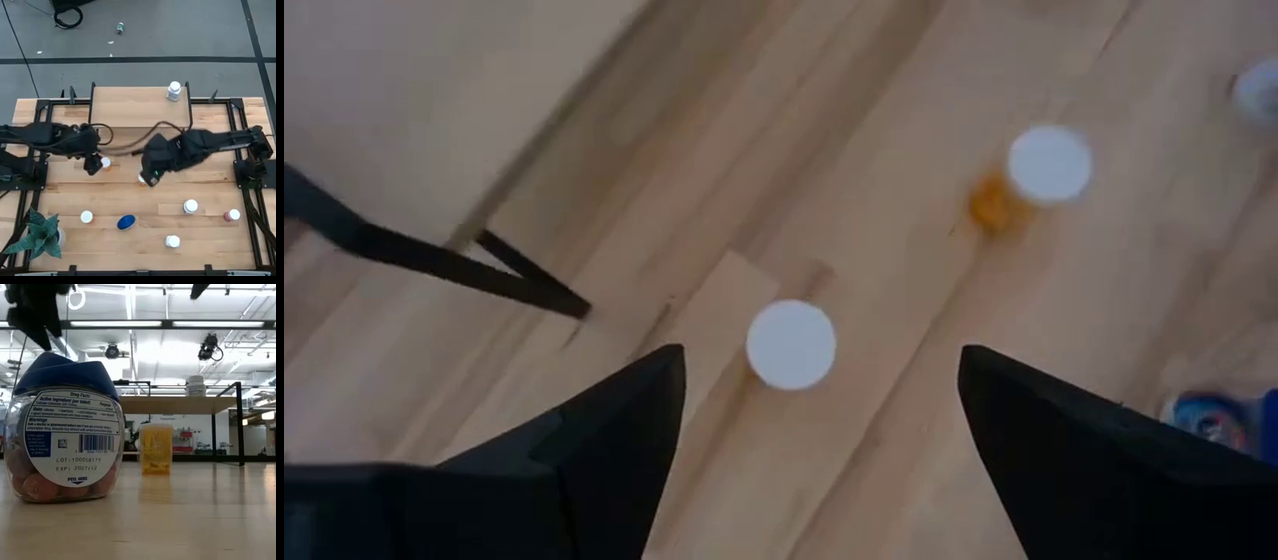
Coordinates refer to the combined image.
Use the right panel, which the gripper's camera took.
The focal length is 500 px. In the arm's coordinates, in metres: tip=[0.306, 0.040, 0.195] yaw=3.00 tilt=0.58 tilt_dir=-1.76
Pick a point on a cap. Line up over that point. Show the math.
Cap: pixel (792, 343)
Where the gripper would land: (798, 389)
Offset right in the image ≈ -0.002 m
Offset up in the image ≈ 0.023 m
Image right, in the arm's axes = (cos(yaw), sin(yaw)) = (cos(3.00), sin(3.00)) = (-0.990, 0.141)
Image up, in the arm's axes = (-sin(yaw), cos(yaw)) = (-0.141, -0.990)
Move = offset right · image right + offset up · image up = -0.002 · (-0.990, 0.141) + 0.023 · (-0.141, -0.990) = (-0.001, -0.023) m
Goal = tip + move = (0.306, 0.040) + (-0.001, -0.023) = (0.305, 0.017) m
Length of the move = √((-0.001)² + (-0.023)²) = 0.023 m
Lined up already (within 0.02 m)? 0.023 ≥ 0.02, so no
